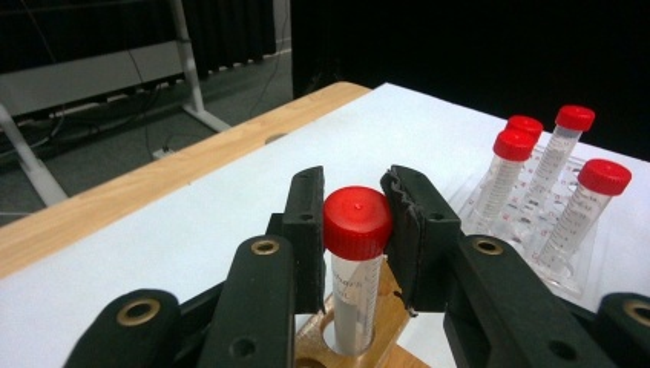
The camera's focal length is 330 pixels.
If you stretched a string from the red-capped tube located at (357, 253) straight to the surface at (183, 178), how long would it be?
358 millimetres

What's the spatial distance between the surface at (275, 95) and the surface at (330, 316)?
1990 millimetres

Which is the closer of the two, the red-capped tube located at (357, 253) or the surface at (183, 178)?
the red-capped tube located at (357, 253)

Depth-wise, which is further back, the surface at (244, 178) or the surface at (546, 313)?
the surface at (244, 178)

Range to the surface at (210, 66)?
2198 millimetres

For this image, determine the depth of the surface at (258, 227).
308 millimetres

